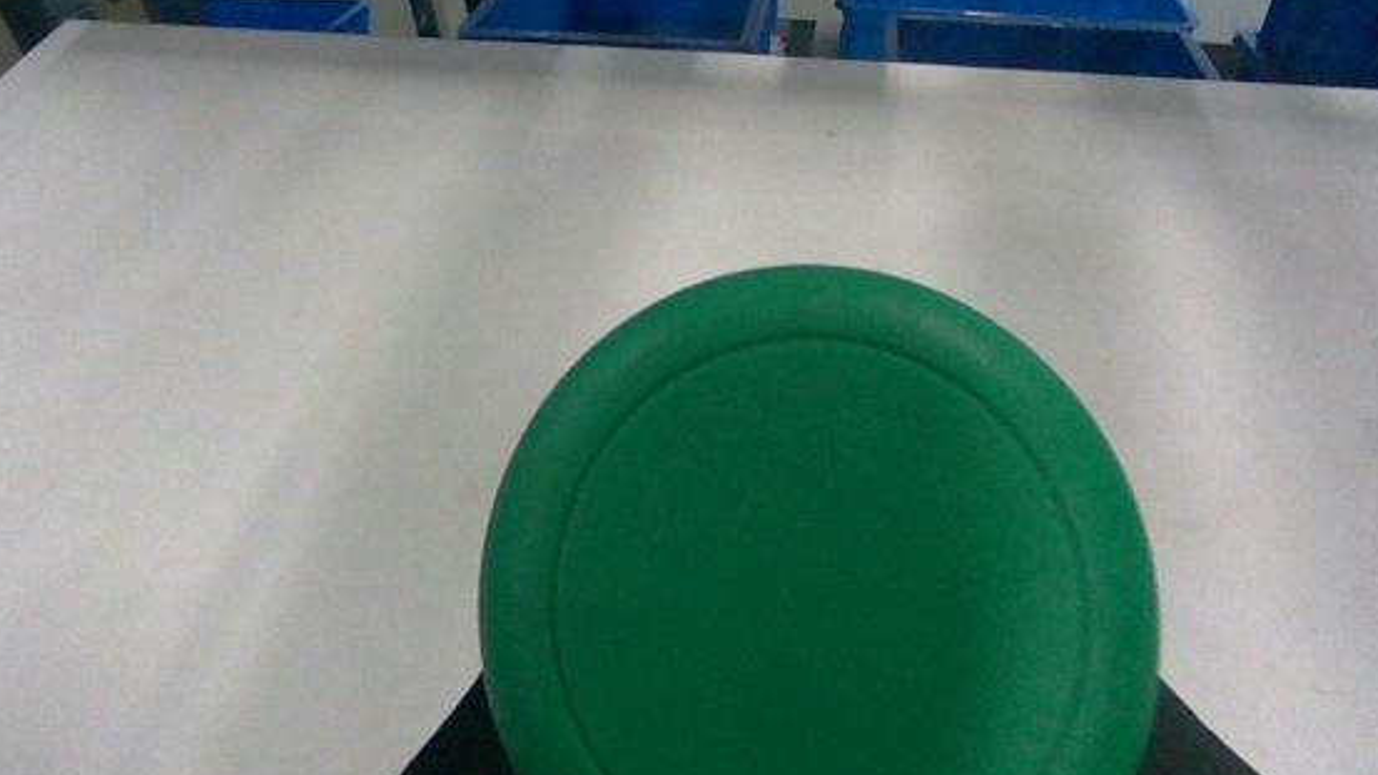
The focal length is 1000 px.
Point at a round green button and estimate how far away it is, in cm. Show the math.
Position in the image: (821, 561)
Edge pixels: (484, 555), (1149, 555)
Size in the image = 1149 - 484 = 665 px
Actual size ≈ 4.2 cm
Depth = focal length * actual size / size in the image = 1000 * 4.2 / 665 = 6.3 cm
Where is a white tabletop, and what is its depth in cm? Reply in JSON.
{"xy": [205, 300], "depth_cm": 42.5}
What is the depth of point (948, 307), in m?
0.067
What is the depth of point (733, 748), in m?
0.063
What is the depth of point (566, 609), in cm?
6.1
